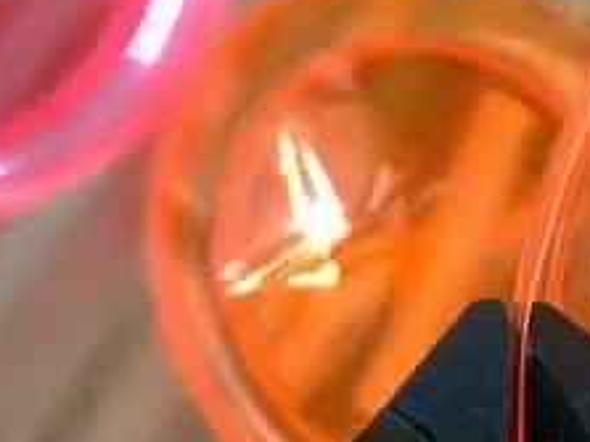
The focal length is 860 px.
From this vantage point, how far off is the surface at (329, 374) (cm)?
approx. 19.9 cm
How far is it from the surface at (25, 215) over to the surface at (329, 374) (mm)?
approx. 75 mm
